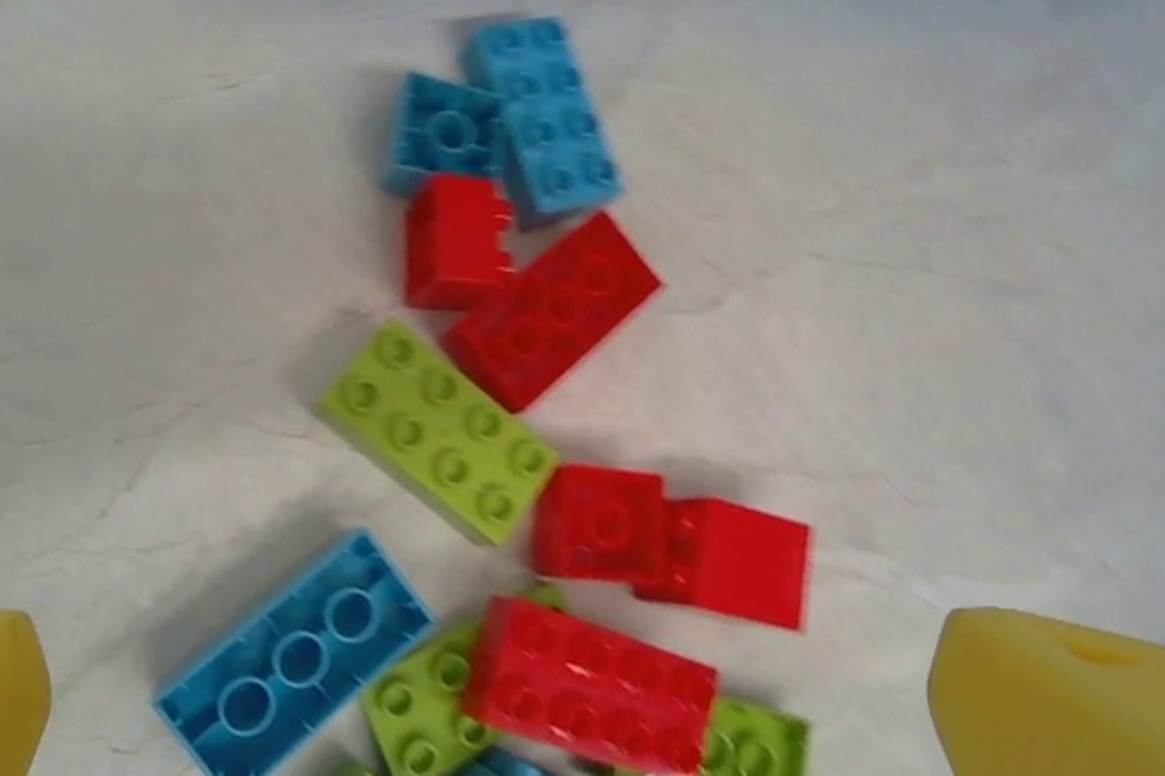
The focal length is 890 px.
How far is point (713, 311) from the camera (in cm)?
30.9
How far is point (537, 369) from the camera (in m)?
0.259
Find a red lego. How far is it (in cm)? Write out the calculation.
Pixel: (591, 688)
Edges: (475, 653), (706, 727)
Apparent span = sqrt((706 - 475)^2 + (727 - 653)^2) = 243 px
Physical span: about 6.5 cm
Depth = focal length * physical span / apparent span = 890 * 6.5 / 243 = 23.8 cm
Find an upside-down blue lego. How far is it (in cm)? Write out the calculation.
Pixel: (295, 664)
Edges: (193, 752), (399, 575)
Apparent span = sqrt((399 - 193)^2 + (752 - 575)^2) = 272 px
Physical span: about 6.2 cm
Depth = focal length * physical span / apparent span = 890 * 6.2 / 272 = 20.3 cm
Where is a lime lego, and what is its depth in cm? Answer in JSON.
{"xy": [437, 430], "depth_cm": 24.4}
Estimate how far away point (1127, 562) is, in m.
0.351
